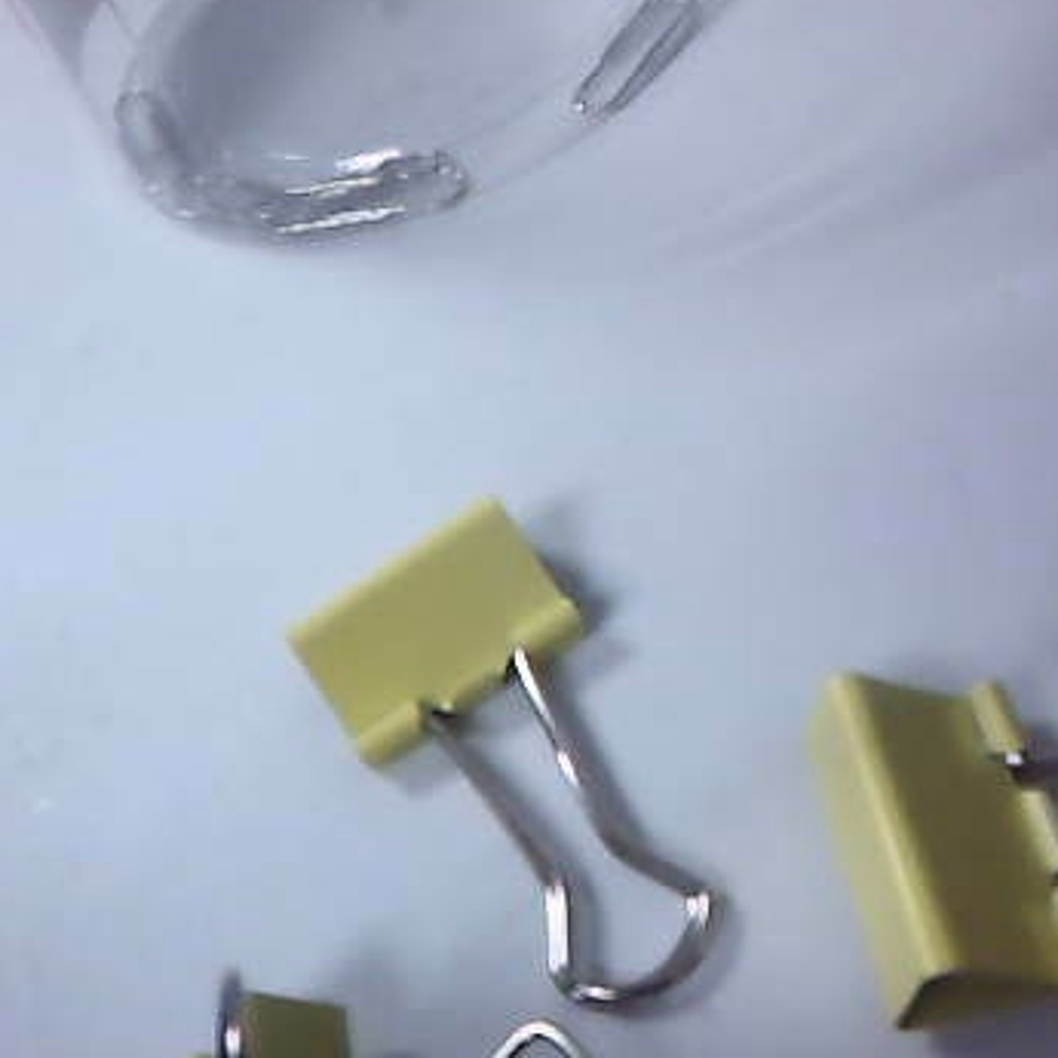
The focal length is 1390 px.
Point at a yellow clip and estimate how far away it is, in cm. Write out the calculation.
Pixel: (982, 921)
Edges: (912, 692), (1008, 1005)
Span in the image = √((1008 − 912)² + (1005 − 692)²) = 327 px
Physical span ≈ 2.5 cm
Distance from the camera = focal length × physical span ÷ span in the image = 1390 × 2.5 ÷ 327 = 10.6 cm
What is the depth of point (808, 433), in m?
0.143
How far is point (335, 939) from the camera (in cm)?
13.0
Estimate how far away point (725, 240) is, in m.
0.162
